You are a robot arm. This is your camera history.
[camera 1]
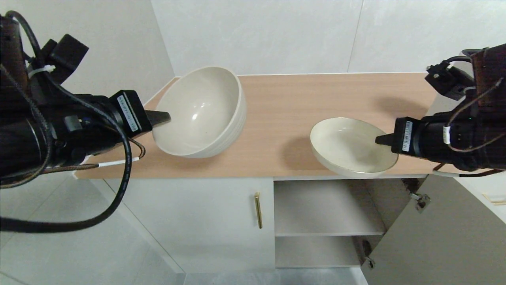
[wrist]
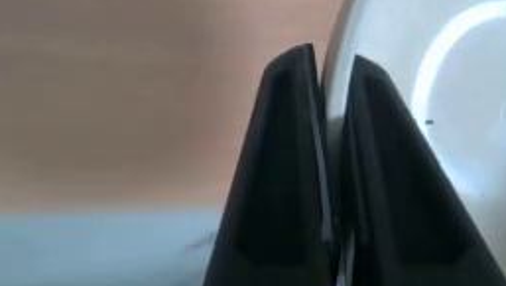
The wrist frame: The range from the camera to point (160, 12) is 24.6 centimeters.
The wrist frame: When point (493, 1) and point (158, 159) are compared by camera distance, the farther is point (158, 159).
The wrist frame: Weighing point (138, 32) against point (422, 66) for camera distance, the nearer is point (422, 66).
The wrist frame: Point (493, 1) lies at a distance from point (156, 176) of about 12.2 centimeters.
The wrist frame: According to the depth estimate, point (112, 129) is 22.0 centimeters from the camera.
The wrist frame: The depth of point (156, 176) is 22.0 centimeters.
